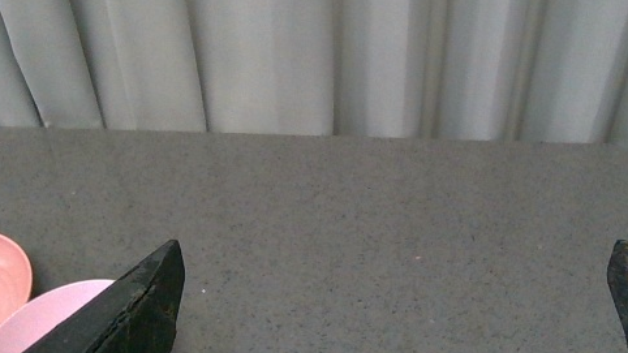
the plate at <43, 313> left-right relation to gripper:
left
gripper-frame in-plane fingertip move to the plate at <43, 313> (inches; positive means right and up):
(-9.1, -9.3)
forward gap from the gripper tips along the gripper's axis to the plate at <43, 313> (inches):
7.4
